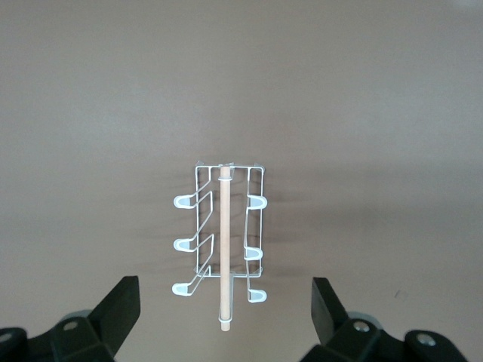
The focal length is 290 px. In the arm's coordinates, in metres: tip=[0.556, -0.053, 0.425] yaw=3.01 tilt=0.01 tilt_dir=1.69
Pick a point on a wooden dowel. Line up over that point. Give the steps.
Wooden dowel: pixel (225, 307)
Going straight down, the gripper lands at: (238, 194)
Offset right in the picture ~ -0.019 m
Offset up in the picture ~ -0.146 m
Picture right, in the arm's axes = (cos(yaw), sin(yaw)) = (cos(3.01), sin(3.01)) = (-0.991, 0.131)
Picture up, in the arm's axes = (-sin(yaw), cos(yaw)) = (-0.131, -0.991)
Move = offset right * picture right + offset up * picture up = -0.019 * (-0.991, 0.131) + (-0.146) * (-0.131, -0.991) = (0.038, 0.142) m
Target = tip + move = (0.556, -0.053) + (0.038, 0.142) = (0.594, 0.089) m
Distance to move = sqrt(0.038**2 + 0.142**2) = 0.147 m
Lined up before the move (within 0.02 m)? 0.147 >= 0.02, so no
